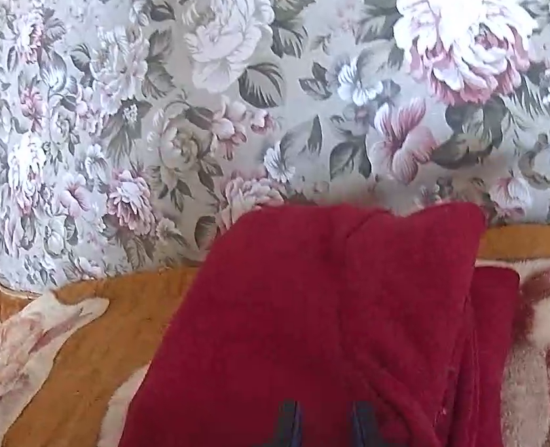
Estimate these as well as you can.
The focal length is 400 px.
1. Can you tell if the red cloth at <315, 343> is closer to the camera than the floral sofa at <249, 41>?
Yes.
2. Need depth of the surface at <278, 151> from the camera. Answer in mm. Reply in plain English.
The distance from the camera to the surface at <278, 151> is 367 mm.
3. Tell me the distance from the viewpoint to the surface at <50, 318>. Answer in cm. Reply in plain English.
The camera is separated from the surface at <50, 318> by 47.9 cm.
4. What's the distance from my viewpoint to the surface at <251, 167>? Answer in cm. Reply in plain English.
Measured from the camera, the surface at <251, 167> is 38.2 cm away.
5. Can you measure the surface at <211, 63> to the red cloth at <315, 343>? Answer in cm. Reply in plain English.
The vector from the surface at <211, 63> to the red cloth at <315, 343> has a length of 32.4 cm.
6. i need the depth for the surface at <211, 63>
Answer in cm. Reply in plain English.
The range from the camera to the surface at <211, 63> is 39.0 cm.
